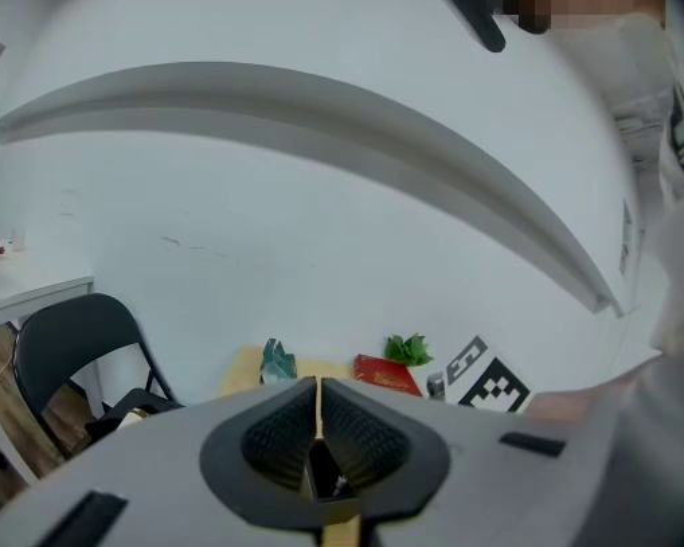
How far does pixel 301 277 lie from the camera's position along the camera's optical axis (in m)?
0.597

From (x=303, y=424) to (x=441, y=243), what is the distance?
70.6 centimetres

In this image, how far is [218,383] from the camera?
0.596m

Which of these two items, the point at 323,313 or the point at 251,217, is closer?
the point at 251,217

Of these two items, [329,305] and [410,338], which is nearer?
[329,305]

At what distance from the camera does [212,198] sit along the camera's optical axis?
1.700ft

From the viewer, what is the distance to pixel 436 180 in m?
0.630

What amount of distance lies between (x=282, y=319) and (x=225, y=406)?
571 mm

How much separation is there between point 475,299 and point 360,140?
70.0cm

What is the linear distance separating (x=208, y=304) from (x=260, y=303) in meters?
0.171

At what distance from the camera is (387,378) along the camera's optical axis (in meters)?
0.572

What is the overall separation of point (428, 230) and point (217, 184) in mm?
682

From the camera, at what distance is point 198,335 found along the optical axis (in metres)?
0.563

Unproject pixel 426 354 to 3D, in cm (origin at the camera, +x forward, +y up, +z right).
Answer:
(69.0, -29.1, 31.2)

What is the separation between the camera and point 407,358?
0.662 metres

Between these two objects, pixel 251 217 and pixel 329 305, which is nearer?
pixel 251 217

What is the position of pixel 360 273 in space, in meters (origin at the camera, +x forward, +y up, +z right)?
(0.628, 0.000, 0.059)

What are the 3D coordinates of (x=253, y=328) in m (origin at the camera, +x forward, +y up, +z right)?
(0.593, -0.177, -0.280)

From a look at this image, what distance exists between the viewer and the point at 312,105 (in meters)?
0.501

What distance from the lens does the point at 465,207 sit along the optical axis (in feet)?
2.176

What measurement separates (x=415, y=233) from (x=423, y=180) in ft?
0.585
